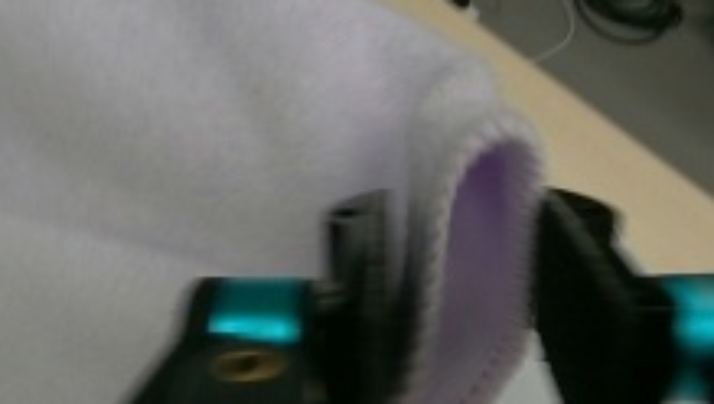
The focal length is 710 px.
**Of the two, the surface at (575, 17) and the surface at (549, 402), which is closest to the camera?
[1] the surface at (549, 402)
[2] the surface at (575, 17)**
1

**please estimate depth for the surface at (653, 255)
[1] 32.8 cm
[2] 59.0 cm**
1

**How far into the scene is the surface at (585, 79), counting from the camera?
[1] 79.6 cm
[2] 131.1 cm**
2

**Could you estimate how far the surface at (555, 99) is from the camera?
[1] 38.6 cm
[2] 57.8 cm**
1

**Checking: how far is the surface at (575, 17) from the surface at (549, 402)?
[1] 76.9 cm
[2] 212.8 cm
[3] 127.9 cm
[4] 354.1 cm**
3

